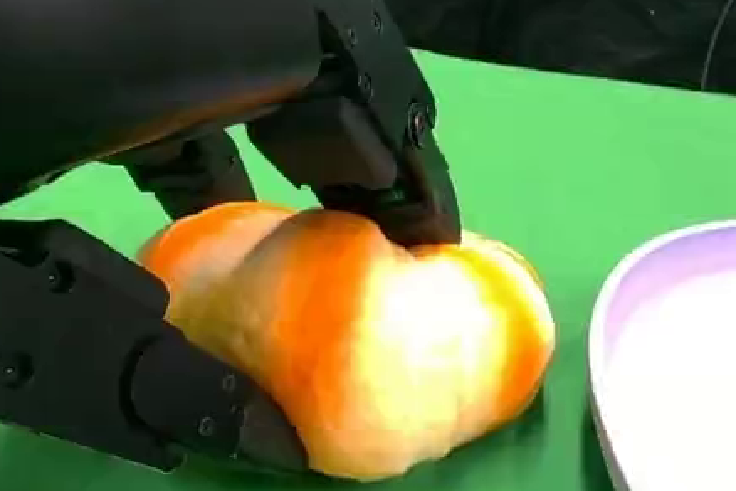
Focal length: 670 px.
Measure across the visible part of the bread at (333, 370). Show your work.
Real size ≈ 5.2 cm
Edge pixels: (317, 471), (360, 215)
Size in pixels = sqrt((360 - 317)^2 + (471 - 215)^2) = 260 px
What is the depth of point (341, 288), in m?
0.124
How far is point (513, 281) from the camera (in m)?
0.148
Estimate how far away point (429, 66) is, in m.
0.421
